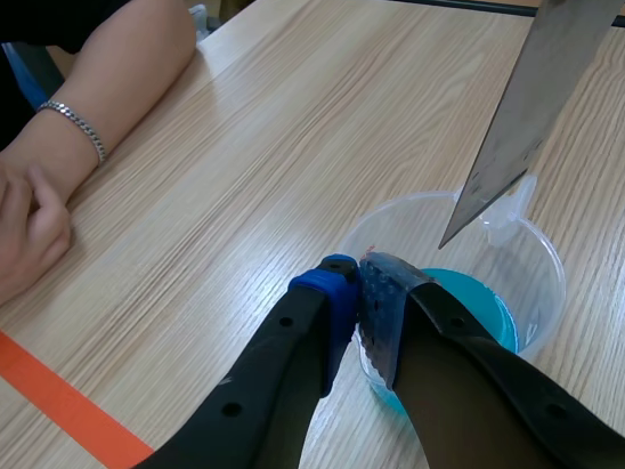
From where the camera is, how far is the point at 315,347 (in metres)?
0.09

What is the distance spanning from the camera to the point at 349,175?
0.36 m

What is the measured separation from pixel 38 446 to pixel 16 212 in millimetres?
154

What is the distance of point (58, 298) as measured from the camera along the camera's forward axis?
319 millimetres

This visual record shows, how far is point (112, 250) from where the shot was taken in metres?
0.34

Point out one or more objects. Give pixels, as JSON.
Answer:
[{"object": "beaker", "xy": [536, 256]}, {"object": "knife", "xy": [536, 98]}]

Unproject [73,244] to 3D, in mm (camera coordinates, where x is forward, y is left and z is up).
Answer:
(352, 187, -8)

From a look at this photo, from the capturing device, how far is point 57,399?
0.27 m

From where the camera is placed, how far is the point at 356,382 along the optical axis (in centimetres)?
24.6

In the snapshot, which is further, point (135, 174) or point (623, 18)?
point (623, 18)

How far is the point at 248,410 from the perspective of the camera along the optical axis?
0.205 ft

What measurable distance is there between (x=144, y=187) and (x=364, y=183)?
186 mm

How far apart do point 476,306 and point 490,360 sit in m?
0.18

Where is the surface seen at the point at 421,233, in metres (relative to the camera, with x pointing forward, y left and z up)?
(0.227, -0.055, 0.000)

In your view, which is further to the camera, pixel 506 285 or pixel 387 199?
pixel 387 199

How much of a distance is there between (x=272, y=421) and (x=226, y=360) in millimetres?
217

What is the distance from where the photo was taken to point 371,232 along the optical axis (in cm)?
21.7

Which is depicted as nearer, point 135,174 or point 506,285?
point 506,285
